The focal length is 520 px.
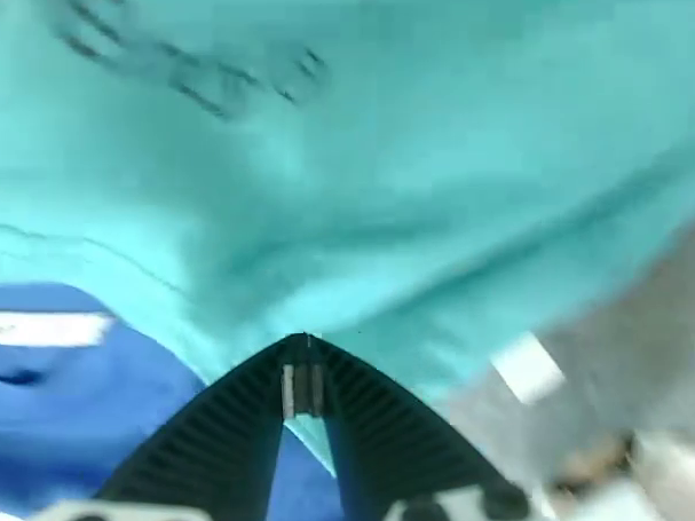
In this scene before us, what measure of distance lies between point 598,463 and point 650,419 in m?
0.03

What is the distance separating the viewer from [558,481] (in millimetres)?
227

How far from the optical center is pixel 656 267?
0.18 m

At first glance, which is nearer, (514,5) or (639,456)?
(514,5)

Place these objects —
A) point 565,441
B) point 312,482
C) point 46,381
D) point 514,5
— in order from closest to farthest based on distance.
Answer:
1. point 514,5
2. point 46,381
3. point 312,482
4. point 565,441

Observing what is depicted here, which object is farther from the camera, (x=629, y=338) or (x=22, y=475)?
(x=629, y=338)

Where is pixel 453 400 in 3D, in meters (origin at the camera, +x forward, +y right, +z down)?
(0.198, 0.041, 0.053)

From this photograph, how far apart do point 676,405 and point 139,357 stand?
0.688 ft

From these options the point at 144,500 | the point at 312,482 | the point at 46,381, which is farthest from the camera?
the point at 312,482

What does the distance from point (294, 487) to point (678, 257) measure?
159 mm

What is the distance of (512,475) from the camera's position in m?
0.22

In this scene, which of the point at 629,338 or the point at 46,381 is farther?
the point at 629,338

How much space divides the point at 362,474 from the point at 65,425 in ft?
0.44

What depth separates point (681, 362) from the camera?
205mm

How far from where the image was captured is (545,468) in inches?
8.73

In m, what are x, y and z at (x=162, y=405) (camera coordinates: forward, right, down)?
(0.170, -0.061, 0.048)

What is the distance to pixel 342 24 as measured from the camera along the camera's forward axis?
0.397ft

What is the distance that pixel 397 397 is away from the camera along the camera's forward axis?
4.14 inches

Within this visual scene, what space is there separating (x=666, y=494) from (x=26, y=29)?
278 millimetres

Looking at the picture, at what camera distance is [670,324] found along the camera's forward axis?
0.20 metres

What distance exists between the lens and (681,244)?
0.591 feet

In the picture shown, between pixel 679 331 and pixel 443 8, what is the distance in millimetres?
153

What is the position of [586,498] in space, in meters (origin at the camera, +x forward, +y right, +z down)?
(0.233, 0.106, 0.106)
